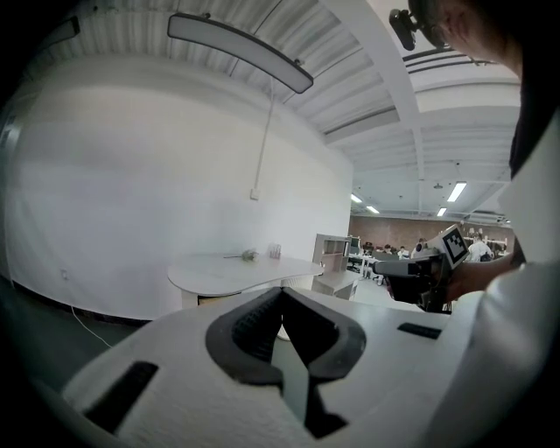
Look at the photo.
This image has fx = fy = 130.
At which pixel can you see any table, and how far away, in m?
[236, 269], 0.8 m

